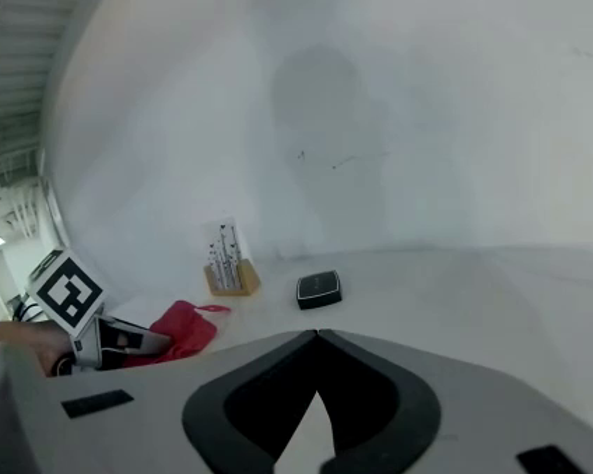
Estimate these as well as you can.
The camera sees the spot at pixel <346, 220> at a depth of 0.385 m.
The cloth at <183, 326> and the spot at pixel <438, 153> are 0.469 m apart.
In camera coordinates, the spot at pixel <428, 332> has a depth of 0.196 m.
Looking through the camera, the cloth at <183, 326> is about 0.290 m away.
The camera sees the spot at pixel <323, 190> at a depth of 0.383 m.
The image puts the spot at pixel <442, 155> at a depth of 0.270 m.
